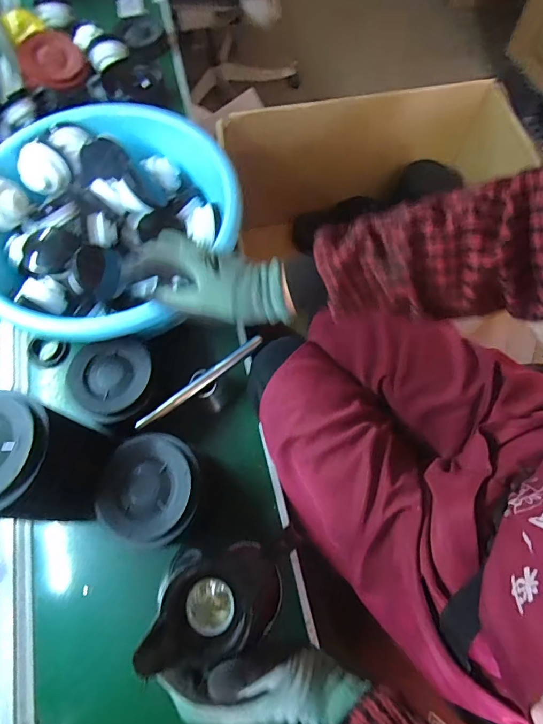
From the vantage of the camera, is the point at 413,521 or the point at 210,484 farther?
the point at 210,484

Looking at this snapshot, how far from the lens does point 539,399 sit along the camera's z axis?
49.0cm

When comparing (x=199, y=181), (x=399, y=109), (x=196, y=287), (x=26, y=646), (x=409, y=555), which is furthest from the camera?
(x=399, y=109)

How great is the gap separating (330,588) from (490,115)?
1.06 m

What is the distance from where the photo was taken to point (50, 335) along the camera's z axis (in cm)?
49.6

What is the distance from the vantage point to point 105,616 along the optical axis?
0.51m

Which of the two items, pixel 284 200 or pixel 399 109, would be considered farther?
pixel 284 200

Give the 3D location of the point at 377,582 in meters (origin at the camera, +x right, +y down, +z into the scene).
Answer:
(0.115, 0.240, 0.454)

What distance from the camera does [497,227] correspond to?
0.32m

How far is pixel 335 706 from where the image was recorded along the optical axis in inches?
13.79

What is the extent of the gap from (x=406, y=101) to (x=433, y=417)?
0.71m

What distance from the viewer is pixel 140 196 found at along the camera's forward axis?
1.901 ft

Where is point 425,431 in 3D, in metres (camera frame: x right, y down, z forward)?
(0.198, 0.089, 0.535)

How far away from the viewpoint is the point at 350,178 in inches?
43.38

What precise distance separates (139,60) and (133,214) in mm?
374

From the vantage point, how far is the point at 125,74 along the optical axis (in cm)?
74.0

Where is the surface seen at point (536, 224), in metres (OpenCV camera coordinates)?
(0.193, -0.100, 0.304)

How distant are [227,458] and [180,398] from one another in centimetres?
11.5

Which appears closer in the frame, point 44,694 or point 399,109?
point 44,694

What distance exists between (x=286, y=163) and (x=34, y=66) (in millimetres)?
530

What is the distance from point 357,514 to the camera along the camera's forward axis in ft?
1.57

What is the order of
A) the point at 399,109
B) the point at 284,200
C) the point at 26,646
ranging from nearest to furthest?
1. the point at 26,646
2. the point at 399,109
3. the point at 284,200

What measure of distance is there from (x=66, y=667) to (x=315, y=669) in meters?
0.31
